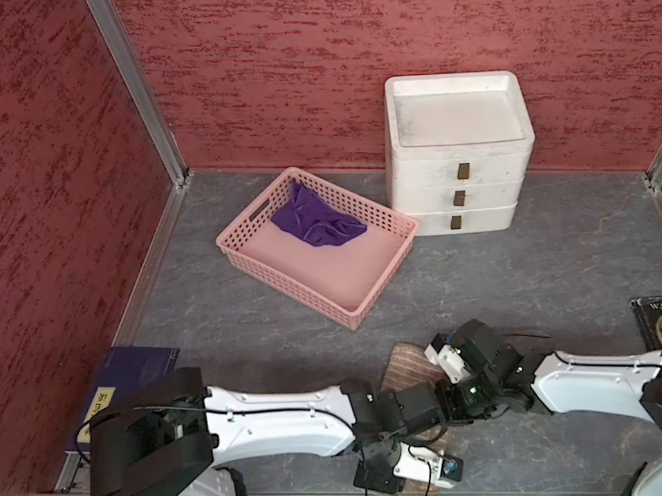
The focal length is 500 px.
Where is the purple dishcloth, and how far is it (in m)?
(308, 217), 1.100 m
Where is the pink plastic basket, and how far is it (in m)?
(344, 281), 1.039 m
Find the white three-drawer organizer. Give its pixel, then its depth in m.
(455, 176), 0.977 m
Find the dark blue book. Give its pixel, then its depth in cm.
(149, 366), 91.0 cm
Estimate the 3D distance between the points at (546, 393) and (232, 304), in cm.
63.7
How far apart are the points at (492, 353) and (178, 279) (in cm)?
67.6
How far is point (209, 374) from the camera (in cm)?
91.7
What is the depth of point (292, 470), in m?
0.810
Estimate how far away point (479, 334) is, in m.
0.720
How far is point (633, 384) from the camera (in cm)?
51.4
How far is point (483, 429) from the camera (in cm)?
84.8
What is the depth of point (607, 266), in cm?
106.9
